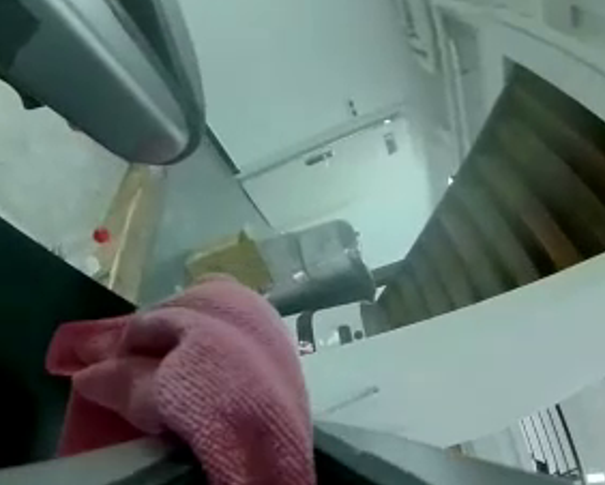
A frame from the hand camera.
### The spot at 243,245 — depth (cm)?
About 198.7cm.

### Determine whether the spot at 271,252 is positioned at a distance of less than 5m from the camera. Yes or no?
Yes.

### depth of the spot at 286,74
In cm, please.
About 295.1cm.

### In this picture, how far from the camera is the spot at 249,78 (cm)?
About 293.4cm.

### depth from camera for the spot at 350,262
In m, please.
About 2.274m.

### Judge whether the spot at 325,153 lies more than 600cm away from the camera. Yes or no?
No.

